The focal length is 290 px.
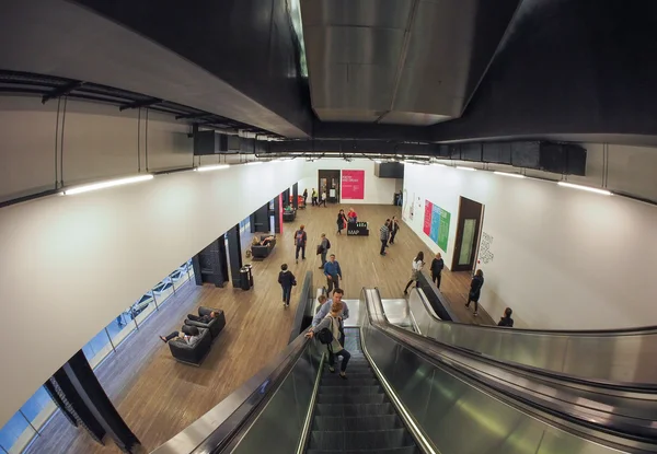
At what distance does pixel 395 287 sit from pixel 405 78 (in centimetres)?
694

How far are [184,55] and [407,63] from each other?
233 cm

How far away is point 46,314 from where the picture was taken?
103 inches

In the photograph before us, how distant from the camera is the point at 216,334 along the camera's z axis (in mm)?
6949

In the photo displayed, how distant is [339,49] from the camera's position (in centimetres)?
274

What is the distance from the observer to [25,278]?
242 centimetres

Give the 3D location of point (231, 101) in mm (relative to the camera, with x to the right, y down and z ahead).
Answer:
(-820, -1065, 2420)

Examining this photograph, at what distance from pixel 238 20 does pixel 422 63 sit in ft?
6.09

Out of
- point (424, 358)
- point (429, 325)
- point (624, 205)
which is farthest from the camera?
point (429, 325)

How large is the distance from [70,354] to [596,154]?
712 cm

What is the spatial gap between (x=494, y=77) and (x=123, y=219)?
5058 mm

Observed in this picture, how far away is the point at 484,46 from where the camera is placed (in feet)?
9.41

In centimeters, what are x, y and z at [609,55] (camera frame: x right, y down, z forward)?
(207, -127, 211)

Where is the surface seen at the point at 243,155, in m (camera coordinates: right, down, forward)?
(-2.33, -1.95, 7.85)

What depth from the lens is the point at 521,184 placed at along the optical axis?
6273 millimetres

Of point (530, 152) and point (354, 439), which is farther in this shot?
point (530, 152)

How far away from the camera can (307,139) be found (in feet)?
24.2

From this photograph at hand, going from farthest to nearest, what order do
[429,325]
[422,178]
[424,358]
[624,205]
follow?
1. [422,178]
2. [429,325]
3. [624,205]
4. [424,358]

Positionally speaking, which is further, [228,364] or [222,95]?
[228,364]

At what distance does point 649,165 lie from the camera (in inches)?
138

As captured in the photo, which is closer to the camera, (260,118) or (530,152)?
(260,118)

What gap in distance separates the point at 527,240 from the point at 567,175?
1.76 meters

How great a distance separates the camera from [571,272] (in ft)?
16.2
